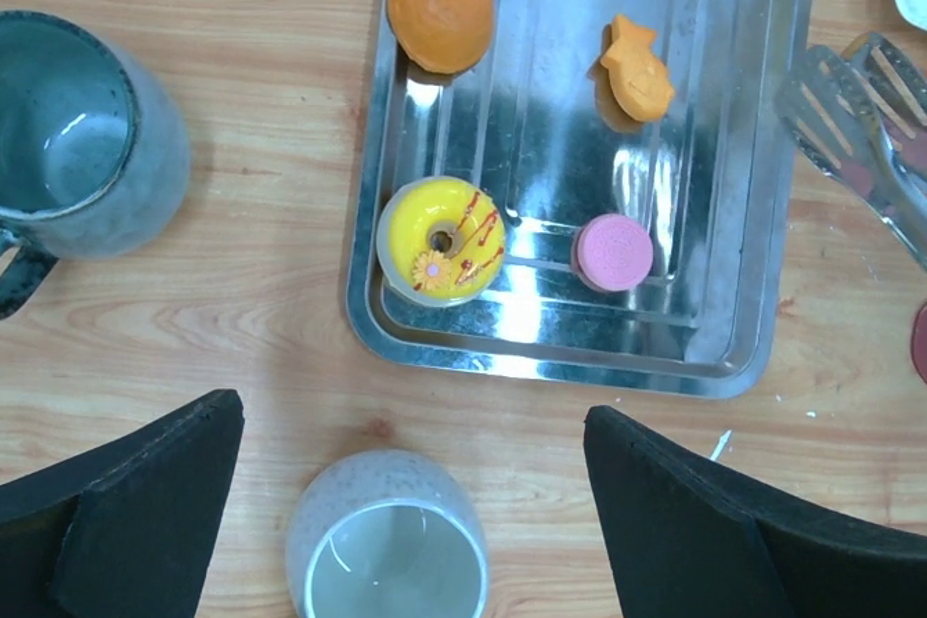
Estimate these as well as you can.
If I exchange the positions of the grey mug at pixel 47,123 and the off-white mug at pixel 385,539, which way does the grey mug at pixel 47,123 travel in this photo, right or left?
Right
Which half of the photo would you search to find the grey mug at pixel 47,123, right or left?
Left
